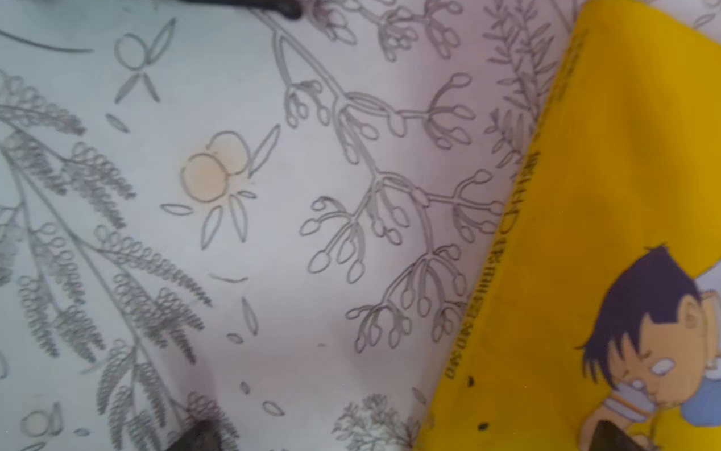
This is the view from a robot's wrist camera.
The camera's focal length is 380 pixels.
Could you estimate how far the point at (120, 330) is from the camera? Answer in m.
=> Somewhere near 0.098 meters.
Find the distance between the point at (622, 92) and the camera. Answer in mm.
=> Roughly 85 millimeters from the viewpoint.
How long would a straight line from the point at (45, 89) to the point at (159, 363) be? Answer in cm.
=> Best guess: 6.2 centimeters.
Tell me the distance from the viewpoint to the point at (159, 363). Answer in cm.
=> Its depth is about 10.0 centimeters.
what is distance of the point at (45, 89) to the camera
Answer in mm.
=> 91 millimeters, roughly.
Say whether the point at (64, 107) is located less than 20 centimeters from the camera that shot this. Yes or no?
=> yes
